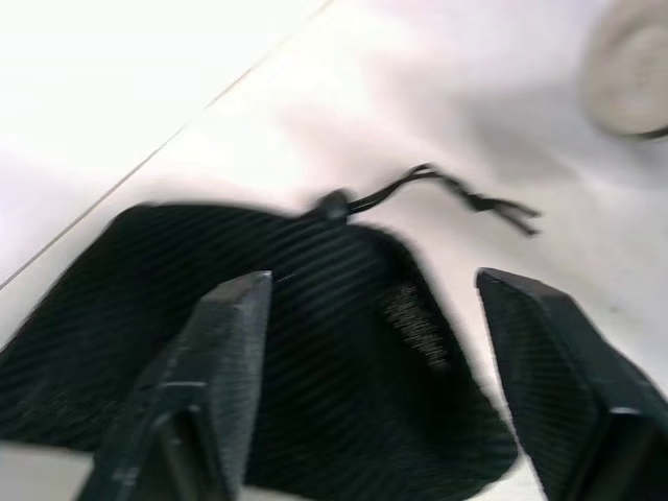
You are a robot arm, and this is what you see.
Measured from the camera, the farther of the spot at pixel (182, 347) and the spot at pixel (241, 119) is the spot at pixel (241, 119).
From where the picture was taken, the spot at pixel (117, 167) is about 0.178 m away.
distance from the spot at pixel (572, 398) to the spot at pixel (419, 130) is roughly 0.156 m
